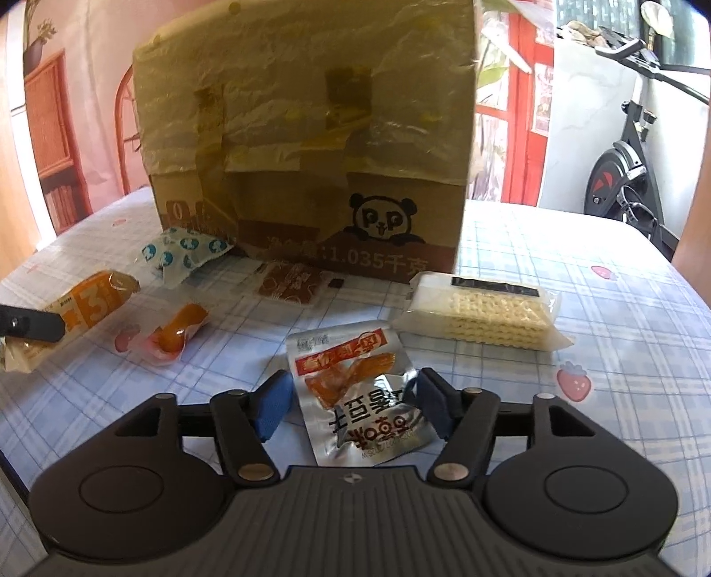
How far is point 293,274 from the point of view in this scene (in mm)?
249

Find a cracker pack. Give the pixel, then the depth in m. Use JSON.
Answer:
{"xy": [485, 315], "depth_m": 0.177}

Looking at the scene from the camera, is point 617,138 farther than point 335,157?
Yes

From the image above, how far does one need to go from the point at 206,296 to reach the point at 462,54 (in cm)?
23.8

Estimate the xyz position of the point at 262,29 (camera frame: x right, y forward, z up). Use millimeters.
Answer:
(-59, 157, 174)

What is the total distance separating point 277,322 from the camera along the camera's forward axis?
21.1 cm

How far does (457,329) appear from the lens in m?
0.18

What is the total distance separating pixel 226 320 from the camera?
0.702 feet

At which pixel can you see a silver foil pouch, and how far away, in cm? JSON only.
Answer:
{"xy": [356, 426], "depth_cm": 14.0}

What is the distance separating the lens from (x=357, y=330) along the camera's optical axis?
185 mm

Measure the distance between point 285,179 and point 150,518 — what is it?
0.699 feet

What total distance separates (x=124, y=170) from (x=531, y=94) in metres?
0.85

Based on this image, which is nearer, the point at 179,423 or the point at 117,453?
the point at 117,453

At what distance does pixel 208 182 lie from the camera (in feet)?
0.77

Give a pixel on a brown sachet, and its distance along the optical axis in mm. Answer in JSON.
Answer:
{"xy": [289, 284], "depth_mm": 241}

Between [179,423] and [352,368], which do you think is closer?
[179,423]

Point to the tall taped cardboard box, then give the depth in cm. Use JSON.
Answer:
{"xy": [311, 133], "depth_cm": 19.3}

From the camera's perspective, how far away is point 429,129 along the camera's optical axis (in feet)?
0.56

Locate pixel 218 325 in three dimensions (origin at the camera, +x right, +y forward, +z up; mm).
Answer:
(-90, 210, -19)

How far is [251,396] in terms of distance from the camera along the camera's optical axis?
0.305 feet

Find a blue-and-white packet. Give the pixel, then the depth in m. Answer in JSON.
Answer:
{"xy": [187, 253], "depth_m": 0.248}

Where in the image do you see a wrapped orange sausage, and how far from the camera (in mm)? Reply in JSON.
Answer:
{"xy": [178, 331], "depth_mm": 187}

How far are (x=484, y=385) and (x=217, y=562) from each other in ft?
0.51
